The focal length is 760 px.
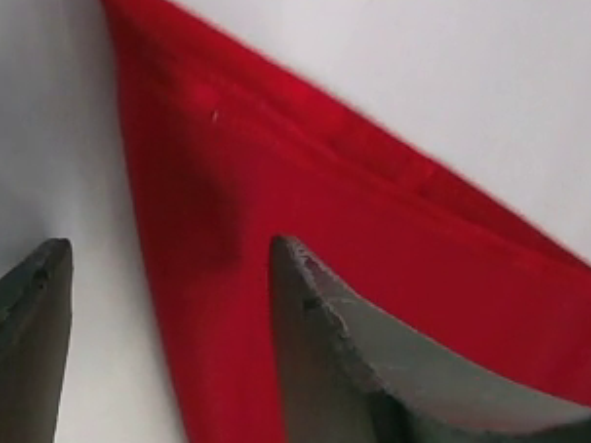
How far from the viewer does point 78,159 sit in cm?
14.5

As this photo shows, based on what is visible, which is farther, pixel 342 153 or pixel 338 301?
pixel 342 153

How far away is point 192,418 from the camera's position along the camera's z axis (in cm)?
18.8

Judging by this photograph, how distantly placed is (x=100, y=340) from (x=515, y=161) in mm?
160

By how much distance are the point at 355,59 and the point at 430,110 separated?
38 mm

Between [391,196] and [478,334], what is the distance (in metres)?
0.084

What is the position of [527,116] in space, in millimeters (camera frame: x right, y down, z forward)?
(75, -35, 263)

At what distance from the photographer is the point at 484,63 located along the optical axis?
235 millimetres

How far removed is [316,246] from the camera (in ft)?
0.666

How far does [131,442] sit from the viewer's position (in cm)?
17.9

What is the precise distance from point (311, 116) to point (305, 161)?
1.1cm

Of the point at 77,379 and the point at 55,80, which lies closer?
the point at 55,80

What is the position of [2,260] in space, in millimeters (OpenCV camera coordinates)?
(-56, 8, 140)

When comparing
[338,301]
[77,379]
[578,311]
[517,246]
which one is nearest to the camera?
[338,301]

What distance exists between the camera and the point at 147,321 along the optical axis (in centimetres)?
17.1

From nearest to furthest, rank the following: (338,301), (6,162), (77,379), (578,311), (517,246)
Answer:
(338,301), (6,162), (77,379), (517,246), (578,311)

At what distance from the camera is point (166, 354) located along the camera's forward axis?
0.176m

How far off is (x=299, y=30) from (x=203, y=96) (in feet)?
0.107

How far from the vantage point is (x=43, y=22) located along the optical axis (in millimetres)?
131

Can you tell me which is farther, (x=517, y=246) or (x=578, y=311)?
(x=578, y=311)

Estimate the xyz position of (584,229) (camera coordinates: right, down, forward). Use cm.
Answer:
(11.1, 0.2, 31.8)

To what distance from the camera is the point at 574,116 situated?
0.939 ft

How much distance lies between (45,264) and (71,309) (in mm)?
22
